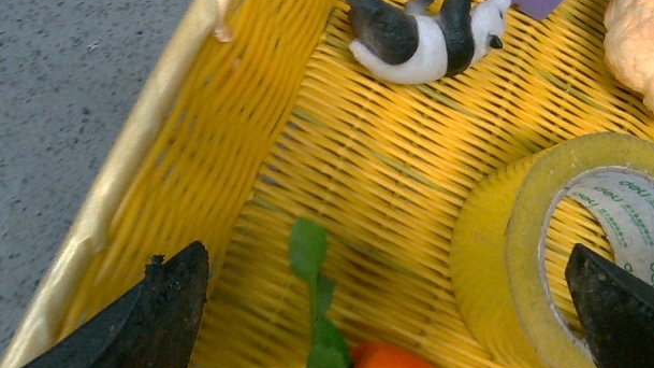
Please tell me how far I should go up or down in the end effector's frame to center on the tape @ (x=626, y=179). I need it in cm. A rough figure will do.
2 centimeters down
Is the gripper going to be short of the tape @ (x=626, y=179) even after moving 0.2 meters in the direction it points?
No
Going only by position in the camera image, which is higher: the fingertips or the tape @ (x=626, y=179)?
The tape @ (x=626, y=179)
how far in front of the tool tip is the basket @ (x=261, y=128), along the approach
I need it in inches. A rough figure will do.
Roughly 4 inches
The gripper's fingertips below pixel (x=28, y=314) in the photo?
No
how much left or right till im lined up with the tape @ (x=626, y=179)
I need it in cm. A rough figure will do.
11 centimeters to the right
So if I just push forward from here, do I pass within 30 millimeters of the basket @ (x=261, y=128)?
No
